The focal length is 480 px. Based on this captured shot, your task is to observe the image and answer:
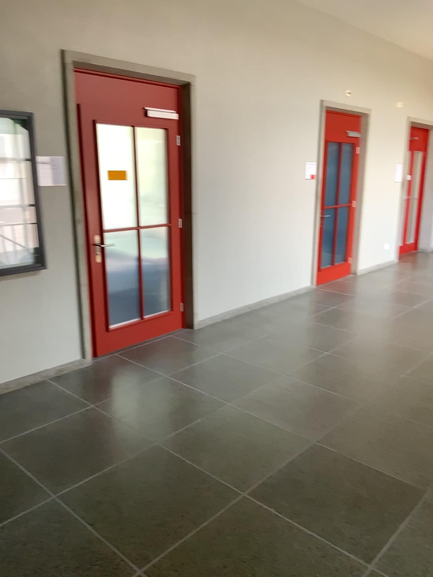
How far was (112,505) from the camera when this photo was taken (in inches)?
93.3

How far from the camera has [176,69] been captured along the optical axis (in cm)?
430

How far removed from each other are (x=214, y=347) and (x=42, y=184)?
2063 millimetres

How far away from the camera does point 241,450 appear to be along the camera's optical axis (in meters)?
2.84

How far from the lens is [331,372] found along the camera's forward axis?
395cm

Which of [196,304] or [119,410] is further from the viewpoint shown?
[196,304]

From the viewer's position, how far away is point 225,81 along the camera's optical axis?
479 centimetres

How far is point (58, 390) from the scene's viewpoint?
359cm

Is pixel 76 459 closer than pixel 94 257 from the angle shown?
Yes

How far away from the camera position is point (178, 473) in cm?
262

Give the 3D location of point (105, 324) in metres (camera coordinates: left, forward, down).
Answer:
(0.98, 4.30, 0.38)

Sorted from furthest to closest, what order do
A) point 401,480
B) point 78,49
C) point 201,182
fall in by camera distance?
point 201,182 > point 78,49 > point 401,480

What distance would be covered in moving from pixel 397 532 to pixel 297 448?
0.76 meters

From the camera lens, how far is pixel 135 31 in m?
3.94

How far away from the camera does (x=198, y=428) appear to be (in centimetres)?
309

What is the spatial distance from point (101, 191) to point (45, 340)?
51.3 inches

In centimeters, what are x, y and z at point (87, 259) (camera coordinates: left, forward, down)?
(105, 394, -19)

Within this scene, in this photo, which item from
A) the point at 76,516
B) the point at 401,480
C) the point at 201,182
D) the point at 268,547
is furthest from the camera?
the point at 201,182

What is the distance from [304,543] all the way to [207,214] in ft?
11.1

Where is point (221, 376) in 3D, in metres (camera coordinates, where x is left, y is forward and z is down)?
(-0.04, 3.87, 0.76)

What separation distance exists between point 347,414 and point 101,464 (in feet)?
5.39

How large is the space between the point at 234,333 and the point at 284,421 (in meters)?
1.75

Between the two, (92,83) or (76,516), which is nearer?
(76,516)
